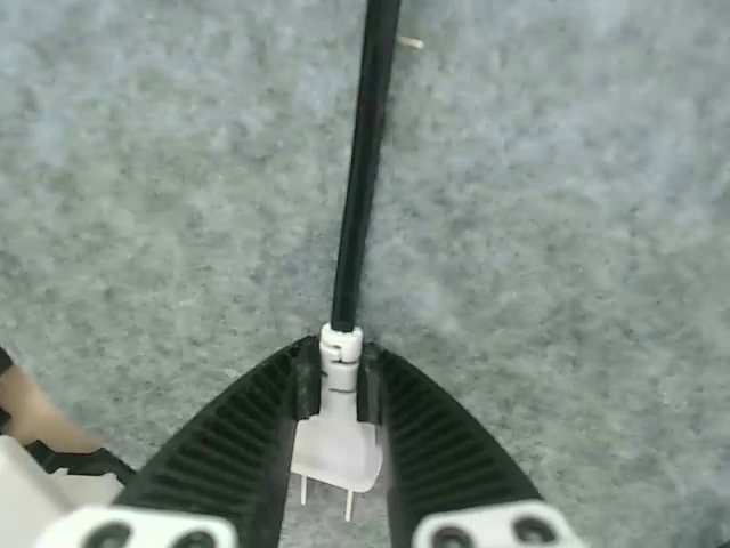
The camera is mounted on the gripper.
> Is the spot at pixel (25, 287) less than 7 cm from the camera? (yes/no)
No.
> Is the spot at pixel (598, 507) nearer to the camera than the spot at pixel (240, 488), or the other way round?
spot at pixel (240, 488)
> Give me the depth of the white two-prong plug at (333, 446). (Unit: cm) Round it. Number only.
13
> How far does the spot at pixel (286, 163) lie from the point of view of this shot? (Unit: cm) Round it. Number only.
10
> What's the spatial distance between the spot at pixel (286, 163) and the white two-prong plug at (333, 446)? (Unit: cm) Round it. Number only.
7
> closer to camera: the spot at pixel (559, 67) or the spot at pixel (542, 458)?
spot at pixel (559, 67)
> How much distance separates the camera from the spot at pixel (686, 48)? (Unit: cm) Round it. Number only.
9
